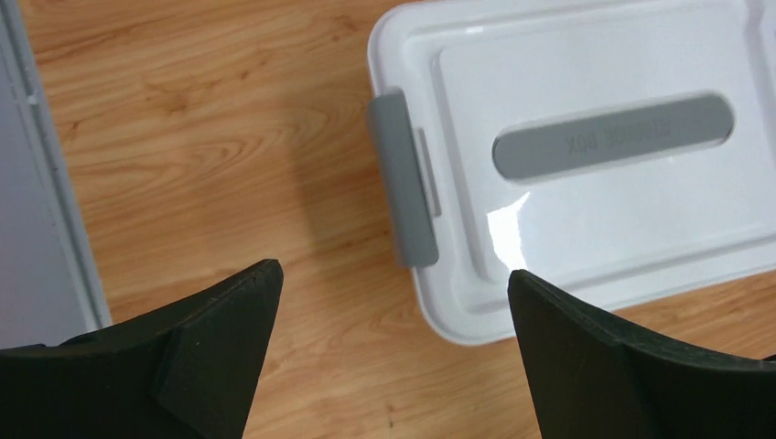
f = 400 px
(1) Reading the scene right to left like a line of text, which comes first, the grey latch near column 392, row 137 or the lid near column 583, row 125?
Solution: The lid
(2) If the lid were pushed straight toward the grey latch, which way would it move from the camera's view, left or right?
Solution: Left
